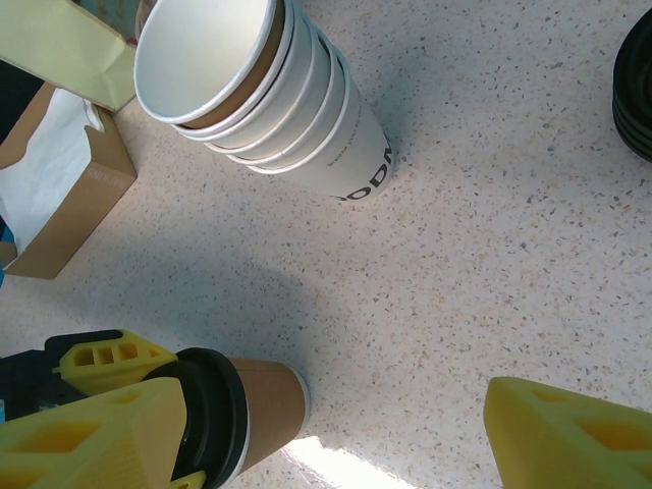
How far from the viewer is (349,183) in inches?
11.04

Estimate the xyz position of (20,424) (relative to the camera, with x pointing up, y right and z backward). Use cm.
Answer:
(-3.0, -5.3, -6.8)

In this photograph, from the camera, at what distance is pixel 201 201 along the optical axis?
426mm

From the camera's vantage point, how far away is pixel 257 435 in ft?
0.804

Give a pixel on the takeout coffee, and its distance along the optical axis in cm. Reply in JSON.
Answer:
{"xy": [267, 405], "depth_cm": 26.0}

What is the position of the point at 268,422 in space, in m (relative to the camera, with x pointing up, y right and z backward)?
(-0.113, -0.038, -0.257)

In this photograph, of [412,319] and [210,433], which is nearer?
[210,433]

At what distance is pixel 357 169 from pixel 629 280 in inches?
6.93

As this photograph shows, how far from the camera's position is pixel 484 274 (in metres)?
0.271

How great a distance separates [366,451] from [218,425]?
4.66 inches

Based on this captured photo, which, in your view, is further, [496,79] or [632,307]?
[496,79]

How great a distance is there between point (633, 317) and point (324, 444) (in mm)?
224

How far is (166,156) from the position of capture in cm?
47.0

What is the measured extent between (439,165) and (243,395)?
0.697 feet

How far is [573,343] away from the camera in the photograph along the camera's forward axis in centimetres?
23.8

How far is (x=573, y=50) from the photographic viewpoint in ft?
0.885

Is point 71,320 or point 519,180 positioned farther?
point 71,320

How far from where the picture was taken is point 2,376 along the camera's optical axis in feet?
0.668
